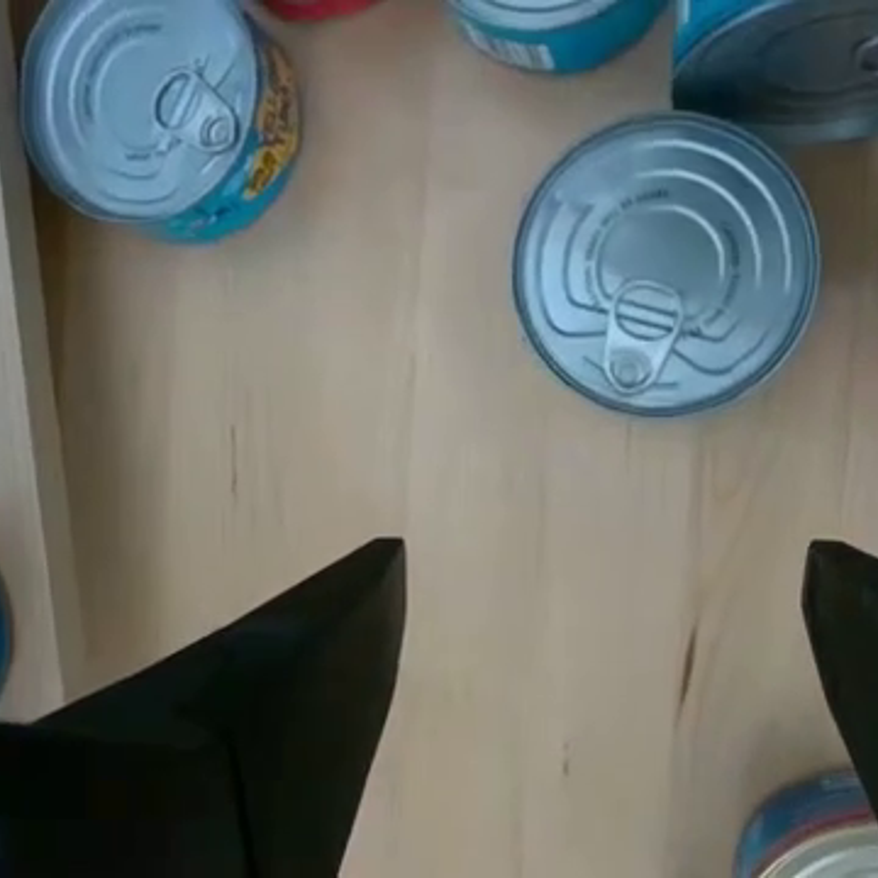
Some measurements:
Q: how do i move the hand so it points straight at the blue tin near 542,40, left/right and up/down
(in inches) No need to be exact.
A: left 0; up 4
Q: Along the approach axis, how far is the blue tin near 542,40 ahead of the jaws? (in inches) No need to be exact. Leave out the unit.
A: 7
